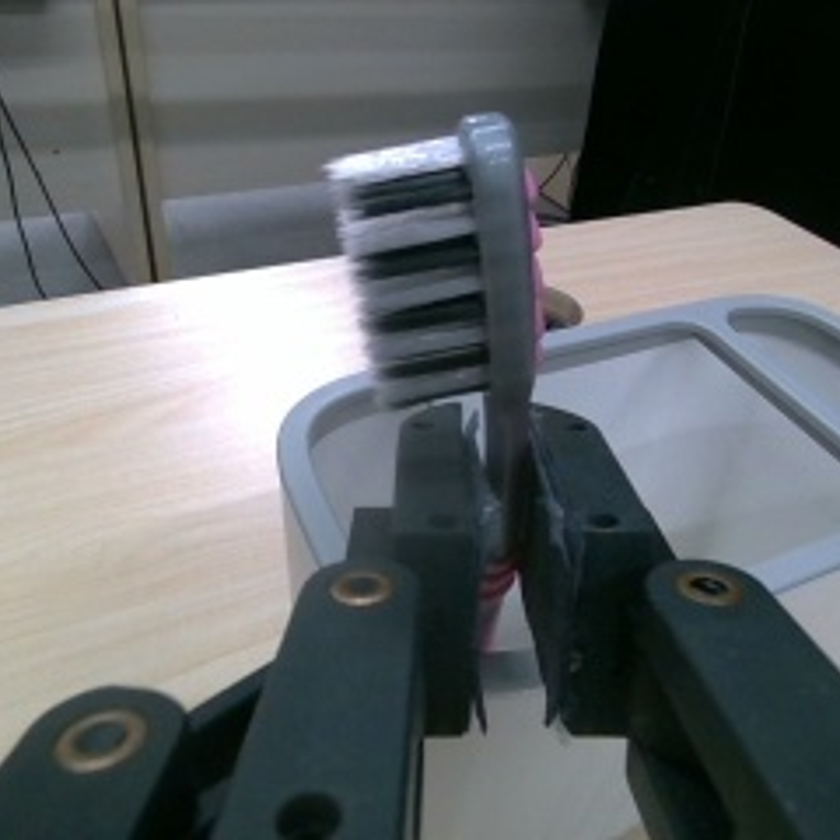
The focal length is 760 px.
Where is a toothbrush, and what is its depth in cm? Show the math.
Position in the image: (460, 278)
Opposite edges: (380, 401), (534, 366)
Apparent size = √((534 - 380)² + (401 - 366)²) = 158 px
Real size ≈ 1.7 cm
Distance from the camera = focal length · real size / apparent size = 760 · 1.7 / 158 = 8.2 cm
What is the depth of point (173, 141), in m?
1.368
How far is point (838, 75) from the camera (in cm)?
108.4
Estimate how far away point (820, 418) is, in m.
0.165
